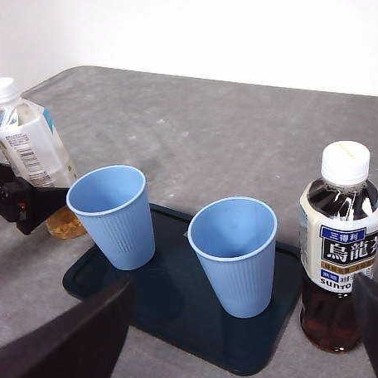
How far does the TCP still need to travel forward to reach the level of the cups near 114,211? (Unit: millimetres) 243 millimetres
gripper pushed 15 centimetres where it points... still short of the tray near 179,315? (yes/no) yes
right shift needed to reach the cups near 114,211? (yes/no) no
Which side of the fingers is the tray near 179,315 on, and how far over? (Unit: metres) left by 0.068 metres
